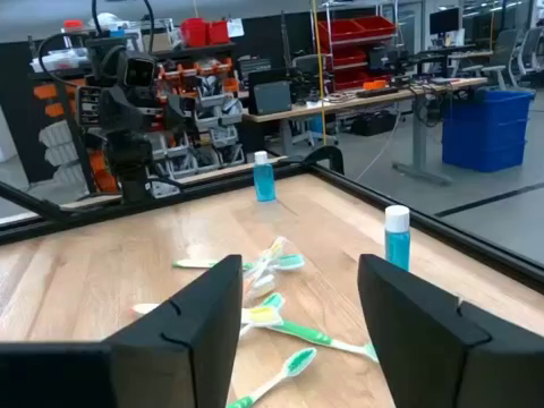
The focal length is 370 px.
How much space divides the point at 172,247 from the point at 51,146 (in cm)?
244.4

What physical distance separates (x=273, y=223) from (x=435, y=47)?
219.80 inches

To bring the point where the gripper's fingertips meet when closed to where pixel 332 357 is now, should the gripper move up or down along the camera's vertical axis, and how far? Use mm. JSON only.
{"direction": "down", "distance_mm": 111}

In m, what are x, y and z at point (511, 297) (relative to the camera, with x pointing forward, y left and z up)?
(0.354, -0.230, -0.090)

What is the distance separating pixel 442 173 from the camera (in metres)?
3.150

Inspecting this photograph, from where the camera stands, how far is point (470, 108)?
2978 mm

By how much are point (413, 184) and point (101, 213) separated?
2766mm

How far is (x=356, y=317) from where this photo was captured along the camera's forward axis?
14.01 inches

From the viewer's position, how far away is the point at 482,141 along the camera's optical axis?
9.748 ft

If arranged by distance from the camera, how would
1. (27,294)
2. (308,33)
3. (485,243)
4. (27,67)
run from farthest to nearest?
1. (308,33)
2. (27,67)
3. (27,294)
4. (485,243)

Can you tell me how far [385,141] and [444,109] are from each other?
3.724 feet

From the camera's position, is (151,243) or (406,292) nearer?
(406,292)

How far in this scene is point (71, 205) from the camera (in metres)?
0.768

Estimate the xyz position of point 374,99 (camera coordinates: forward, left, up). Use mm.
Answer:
(2541, -704, 721)

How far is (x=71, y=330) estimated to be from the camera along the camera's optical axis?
0.391 meters

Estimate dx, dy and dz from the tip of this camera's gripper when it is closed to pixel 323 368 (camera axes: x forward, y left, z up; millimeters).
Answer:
(194, -34, -117)

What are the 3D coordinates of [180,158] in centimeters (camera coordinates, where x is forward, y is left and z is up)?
(232.2, 57.9, 29.1)

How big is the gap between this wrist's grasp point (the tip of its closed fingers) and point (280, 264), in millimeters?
339

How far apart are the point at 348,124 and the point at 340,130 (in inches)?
5.48

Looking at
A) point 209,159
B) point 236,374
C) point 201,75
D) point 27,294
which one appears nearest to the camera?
point 236,374

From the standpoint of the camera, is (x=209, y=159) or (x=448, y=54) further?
(x=448, y=54)

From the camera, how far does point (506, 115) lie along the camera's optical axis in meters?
2.890

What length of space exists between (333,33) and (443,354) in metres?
5.424

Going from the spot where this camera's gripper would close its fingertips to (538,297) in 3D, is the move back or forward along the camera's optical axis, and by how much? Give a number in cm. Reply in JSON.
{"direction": "forward", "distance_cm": 24.0}

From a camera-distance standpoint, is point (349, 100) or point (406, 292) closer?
point (406, 292)

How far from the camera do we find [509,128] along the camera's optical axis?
294.9 centimetres

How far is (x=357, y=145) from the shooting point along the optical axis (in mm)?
4408
